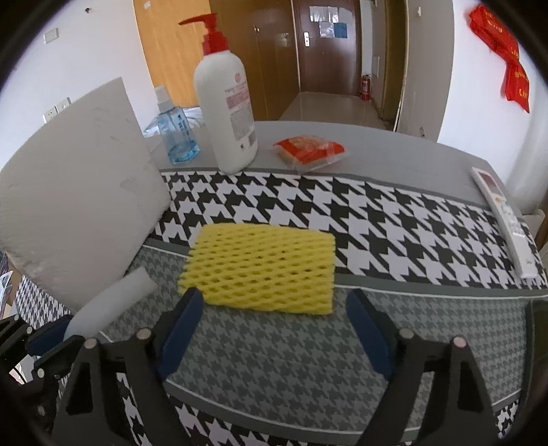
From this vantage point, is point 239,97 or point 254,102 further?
point 254,102

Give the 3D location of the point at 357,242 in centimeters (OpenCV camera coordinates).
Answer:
(6.9, 0.7, 16.7)

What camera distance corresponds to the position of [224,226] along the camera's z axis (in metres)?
0.172

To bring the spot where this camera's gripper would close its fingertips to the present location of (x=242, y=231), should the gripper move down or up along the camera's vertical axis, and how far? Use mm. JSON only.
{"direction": "up", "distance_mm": 38}

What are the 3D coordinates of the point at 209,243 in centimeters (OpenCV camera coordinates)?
(-5.1, 0.8, 16.1)

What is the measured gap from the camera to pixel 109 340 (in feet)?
0.412

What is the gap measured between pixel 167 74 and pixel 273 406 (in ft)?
5.369

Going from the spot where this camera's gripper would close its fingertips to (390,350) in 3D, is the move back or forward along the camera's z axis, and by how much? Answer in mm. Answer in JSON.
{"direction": "back", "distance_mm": 68}

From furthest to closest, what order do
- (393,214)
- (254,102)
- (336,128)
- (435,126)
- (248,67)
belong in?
(254,102), (248,67), (435,126), (336,128), (393,214)

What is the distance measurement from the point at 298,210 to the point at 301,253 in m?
0.059

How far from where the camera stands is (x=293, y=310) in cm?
13.1

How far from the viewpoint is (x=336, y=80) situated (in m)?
2.638

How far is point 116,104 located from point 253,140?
0.173m

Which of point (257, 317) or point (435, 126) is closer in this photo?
point (257, 317)

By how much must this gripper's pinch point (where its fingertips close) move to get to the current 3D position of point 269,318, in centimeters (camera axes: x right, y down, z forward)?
(-0.5, 2.2, 0.7)

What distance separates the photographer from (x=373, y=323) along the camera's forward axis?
0.254ft

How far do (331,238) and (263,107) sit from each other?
189.6 cm

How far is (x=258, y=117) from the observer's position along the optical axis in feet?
5.251

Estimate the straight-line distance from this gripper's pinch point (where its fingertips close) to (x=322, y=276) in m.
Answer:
0.034

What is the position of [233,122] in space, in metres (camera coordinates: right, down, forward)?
(-0.044, -0.119, 0.200)

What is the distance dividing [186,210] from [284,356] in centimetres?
17.6

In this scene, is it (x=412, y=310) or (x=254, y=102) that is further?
(x=254, y=102)

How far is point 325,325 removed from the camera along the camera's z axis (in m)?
0.129

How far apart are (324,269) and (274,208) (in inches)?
3.35

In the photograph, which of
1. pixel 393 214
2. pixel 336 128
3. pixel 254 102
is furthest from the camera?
pixel 254 102

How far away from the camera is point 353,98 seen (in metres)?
2.670

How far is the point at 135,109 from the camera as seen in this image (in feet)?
3.252
